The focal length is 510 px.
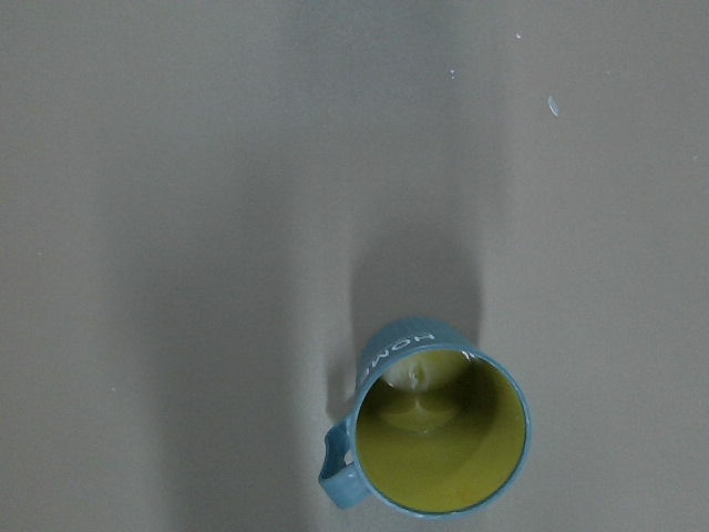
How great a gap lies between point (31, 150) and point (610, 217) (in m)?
0.370

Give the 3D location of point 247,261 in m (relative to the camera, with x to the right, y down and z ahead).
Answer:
(-0.069, -0.002, 0.327)

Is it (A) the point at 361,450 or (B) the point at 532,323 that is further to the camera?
(B) the point at 532,323

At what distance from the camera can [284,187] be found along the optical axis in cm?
32.5

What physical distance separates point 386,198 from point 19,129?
0.234 m

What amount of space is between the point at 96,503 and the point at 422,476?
0.217 m

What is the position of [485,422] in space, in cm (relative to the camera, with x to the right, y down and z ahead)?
(7.3, 9.0, 28.9)

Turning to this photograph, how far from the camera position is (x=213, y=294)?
327mm

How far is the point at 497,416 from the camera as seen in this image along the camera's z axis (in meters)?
0.275

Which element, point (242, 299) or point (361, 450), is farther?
point (242, 299)

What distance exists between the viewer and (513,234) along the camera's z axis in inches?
12.94

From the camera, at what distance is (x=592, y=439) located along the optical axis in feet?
1.101

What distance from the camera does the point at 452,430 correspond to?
0.317 m

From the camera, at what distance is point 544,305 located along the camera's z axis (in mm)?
331

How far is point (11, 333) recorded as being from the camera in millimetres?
326

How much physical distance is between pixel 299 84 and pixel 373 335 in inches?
6.50

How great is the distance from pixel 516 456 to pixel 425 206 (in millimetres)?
156

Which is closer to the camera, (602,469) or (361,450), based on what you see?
(361,450)

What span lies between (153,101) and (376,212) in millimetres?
156

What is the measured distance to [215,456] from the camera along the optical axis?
1.090ft

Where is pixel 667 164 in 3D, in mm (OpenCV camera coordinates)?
(200, -64, 327)
